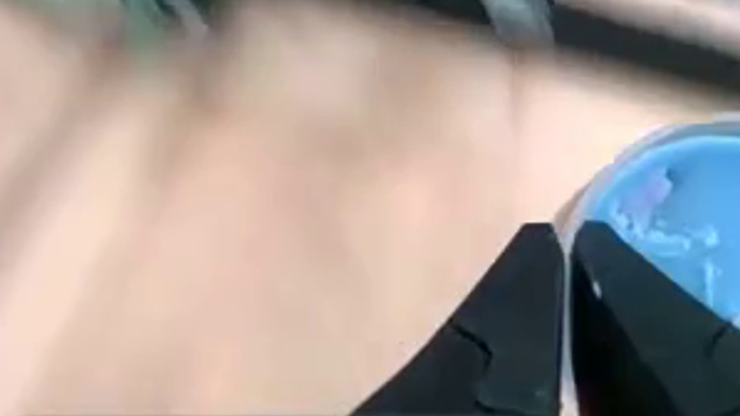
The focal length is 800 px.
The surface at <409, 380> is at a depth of 66 mm.
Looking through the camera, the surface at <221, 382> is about 360 mm away.
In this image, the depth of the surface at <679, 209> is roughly 116 mm.
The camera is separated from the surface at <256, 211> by 424 mm.
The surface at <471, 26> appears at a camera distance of 574 mm.
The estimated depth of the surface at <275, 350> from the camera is 374 mm.
